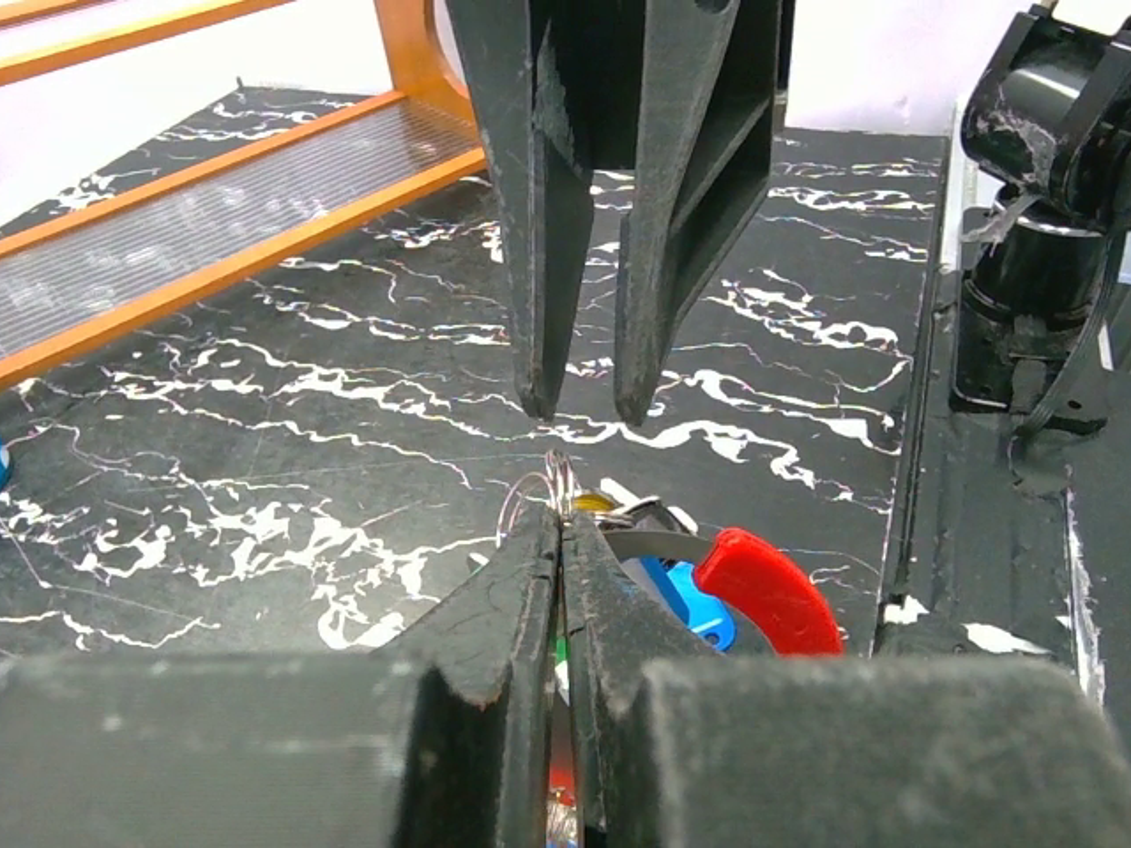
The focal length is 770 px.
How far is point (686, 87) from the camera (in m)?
0.136
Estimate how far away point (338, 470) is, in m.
0.385
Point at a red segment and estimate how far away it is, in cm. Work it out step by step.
Position in the image: (748, 575)
Edges: (755, 623), (799, 569)
Apparent size = sqrt((799 - 755)**2 + (623 - 569)**2) = 70 px
Physical size ~ 1.6 cm
Depth = focal length * physical size / apparent size = 770 * 1.6 / 70 = 17.6 cm
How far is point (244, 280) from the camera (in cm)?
52.4
